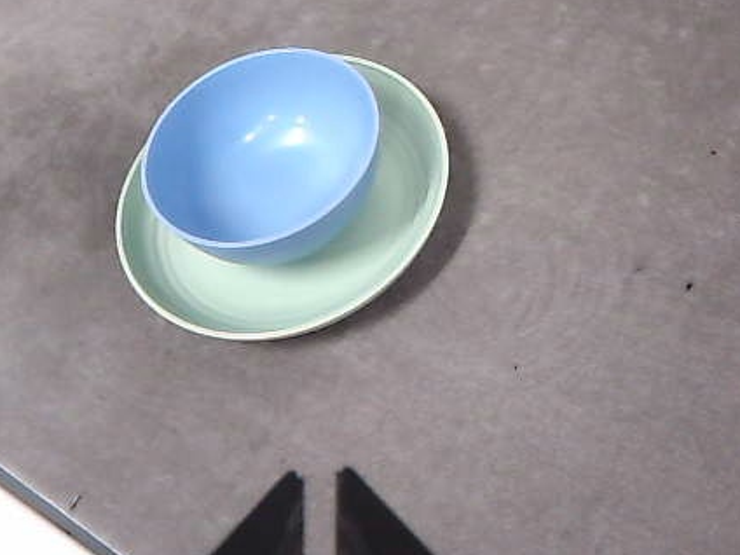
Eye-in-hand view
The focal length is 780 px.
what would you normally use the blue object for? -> it's normally used for holding food like soup or cereal.
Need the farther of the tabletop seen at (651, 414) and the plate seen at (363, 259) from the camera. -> the plate
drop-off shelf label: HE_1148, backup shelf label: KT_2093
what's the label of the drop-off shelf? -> the drop-off shelf label is HE_1148.
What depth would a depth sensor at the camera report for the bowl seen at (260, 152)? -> 48.0 centimeters
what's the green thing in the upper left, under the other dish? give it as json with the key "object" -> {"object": "plate"}
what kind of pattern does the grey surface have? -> mottled, cloudy grey with a few dark specks
